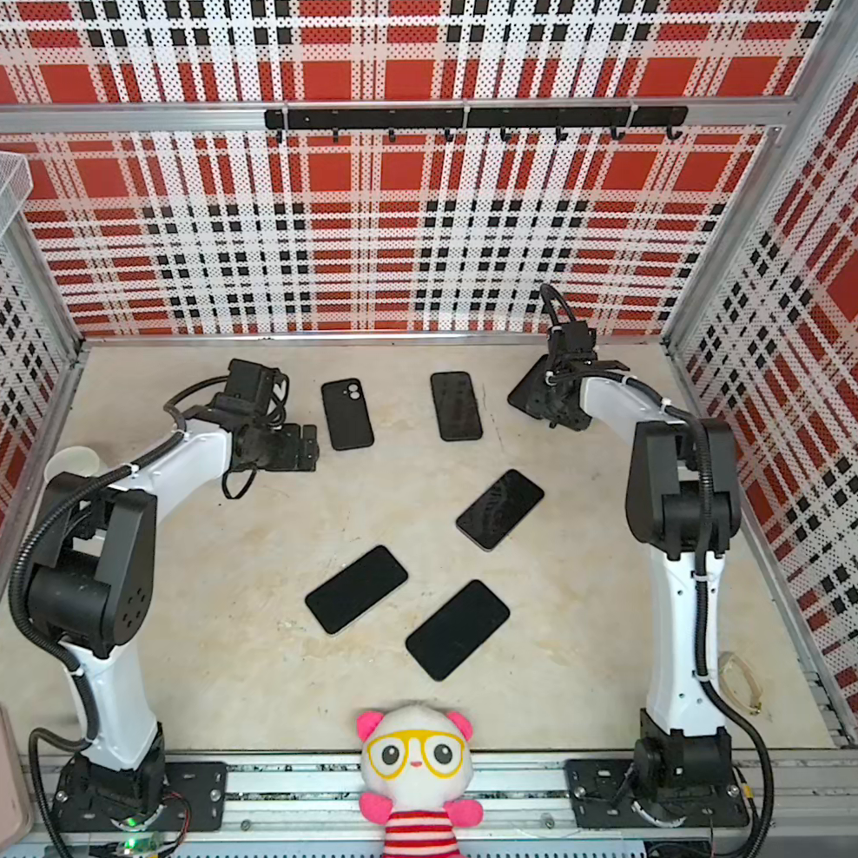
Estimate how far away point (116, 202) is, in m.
1.04
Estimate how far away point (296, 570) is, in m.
0.94
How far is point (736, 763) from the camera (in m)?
0.77
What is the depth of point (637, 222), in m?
1.08
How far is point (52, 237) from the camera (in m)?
1.09
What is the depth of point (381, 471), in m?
1.06
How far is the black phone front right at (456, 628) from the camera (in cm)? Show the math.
Edge pixels: (420, 664), (492, 593)
Actual size: about 14.2 cm
Apparent size = sqrt((492 - 420)^2 + (664 - 593)^2) = 101 px
Focal length: about 640 px
Distance from the camera = focal length * actual size / apparent size = 640 * 14.2 / 101 = 90.0 cm
